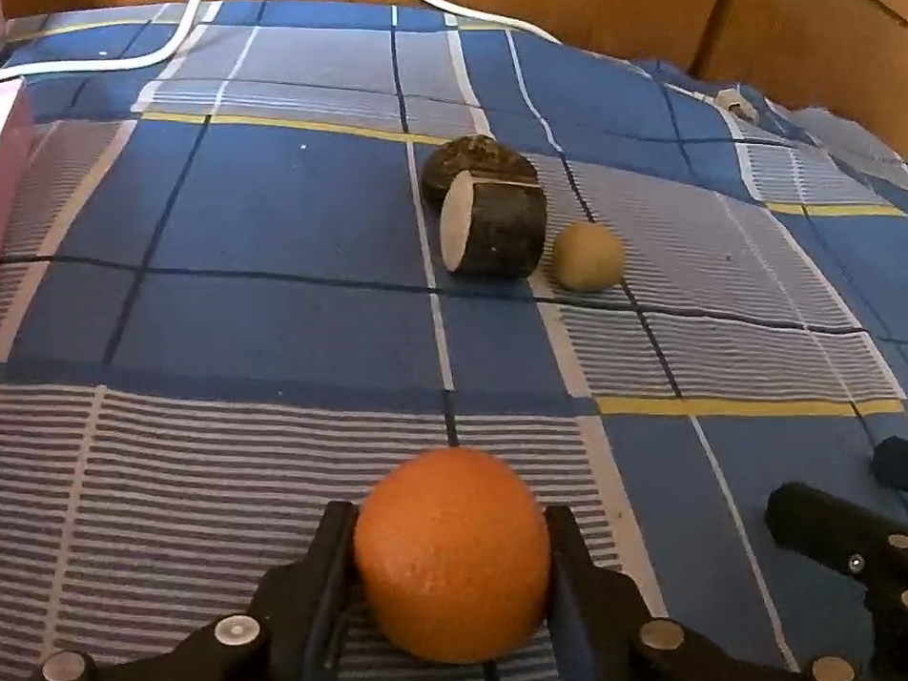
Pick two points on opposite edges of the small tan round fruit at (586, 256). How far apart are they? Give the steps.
Actual span ≈ 2.6 cm
Edge pixels: (586, 221), (586, 292)
Apparent span = 292 - 221 = 71 px
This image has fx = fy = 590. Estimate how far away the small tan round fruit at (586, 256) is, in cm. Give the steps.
Distance = focal length · actual span / apparent span = 590 · 2.6 / 71 = 21.6 cm
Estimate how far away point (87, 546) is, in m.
0.11
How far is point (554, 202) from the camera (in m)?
0.25
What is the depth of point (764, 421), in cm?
18.3
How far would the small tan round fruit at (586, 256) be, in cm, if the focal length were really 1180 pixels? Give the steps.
Distance = focal length · actual span / apparent span = 1180 · 2.6 / 71 = 43.2 cm
